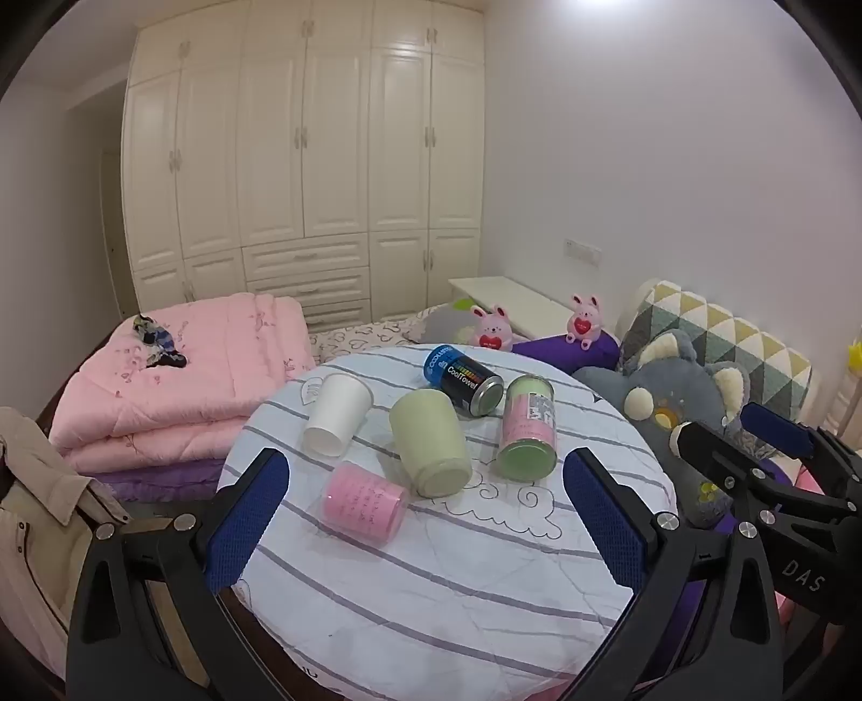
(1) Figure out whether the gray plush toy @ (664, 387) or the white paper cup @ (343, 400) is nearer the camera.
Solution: white paper cup
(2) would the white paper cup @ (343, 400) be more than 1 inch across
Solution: Yes
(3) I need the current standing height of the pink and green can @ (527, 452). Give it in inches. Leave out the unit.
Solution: 2.5
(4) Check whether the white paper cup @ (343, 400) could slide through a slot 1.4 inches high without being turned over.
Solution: No
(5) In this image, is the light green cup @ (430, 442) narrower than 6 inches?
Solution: Yes
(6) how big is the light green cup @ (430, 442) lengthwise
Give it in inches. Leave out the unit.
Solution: 4.7
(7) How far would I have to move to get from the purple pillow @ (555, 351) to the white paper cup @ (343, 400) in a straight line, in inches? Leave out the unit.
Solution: 28.7
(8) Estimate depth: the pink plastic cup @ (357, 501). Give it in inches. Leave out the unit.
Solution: 10.4
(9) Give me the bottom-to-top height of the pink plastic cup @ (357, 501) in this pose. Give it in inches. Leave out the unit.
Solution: 2.2
